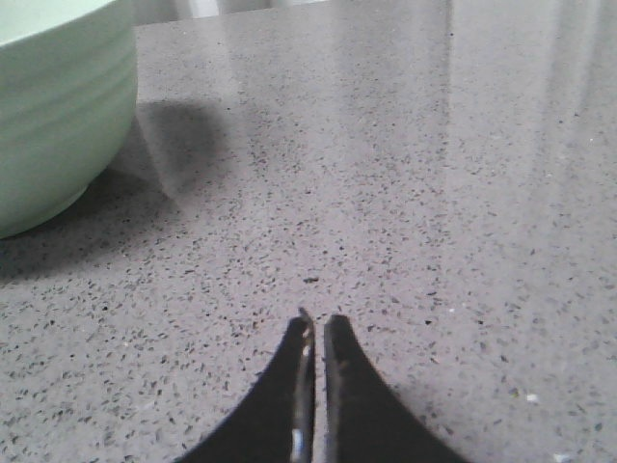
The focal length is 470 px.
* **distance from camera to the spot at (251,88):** 37.6 centimetres
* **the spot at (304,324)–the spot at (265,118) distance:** 24.1 centimetres
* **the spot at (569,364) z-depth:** 14.9 centimetres
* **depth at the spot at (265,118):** 32.7 centimetres
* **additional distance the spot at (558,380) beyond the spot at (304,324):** 3.8 centimetres
